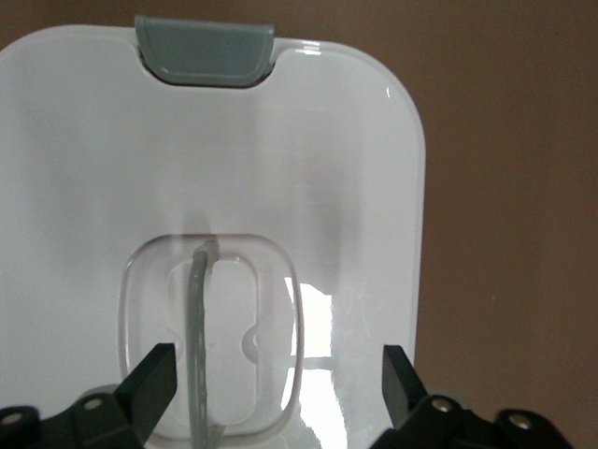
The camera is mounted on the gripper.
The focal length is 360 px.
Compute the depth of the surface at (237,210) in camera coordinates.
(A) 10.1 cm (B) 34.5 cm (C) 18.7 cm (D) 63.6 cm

C

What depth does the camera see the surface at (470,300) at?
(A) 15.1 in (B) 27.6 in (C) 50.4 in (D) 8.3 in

A

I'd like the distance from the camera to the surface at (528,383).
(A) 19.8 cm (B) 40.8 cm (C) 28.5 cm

B

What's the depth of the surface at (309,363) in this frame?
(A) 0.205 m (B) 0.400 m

A

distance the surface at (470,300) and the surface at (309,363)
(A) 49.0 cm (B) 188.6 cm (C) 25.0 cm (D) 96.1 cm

C

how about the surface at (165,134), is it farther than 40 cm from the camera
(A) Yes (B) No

B

